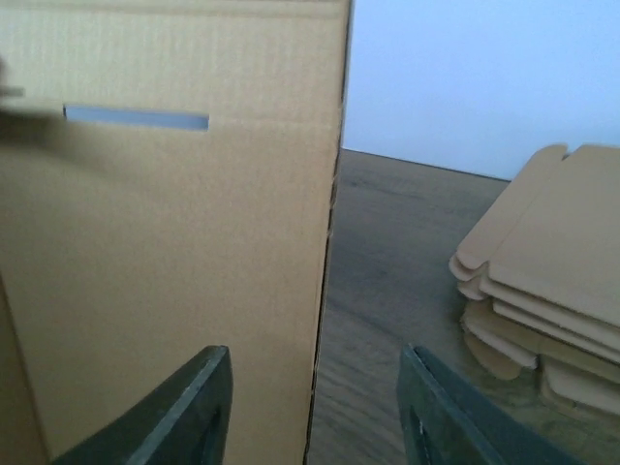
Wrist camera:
Q: Please determine whether the surface at (444, 113) is closer to the camera than the surface at (197, 344).
A: No.
Q: For this image, determine the depth of the surface at (33, 100).
A: 4.9 inches.
Q: Is distance camera to the surface at (498, 363) smaller than 5 inches?
A: No.
Q: Range to the surface at (559, 397)?
A: 9.5 inches.
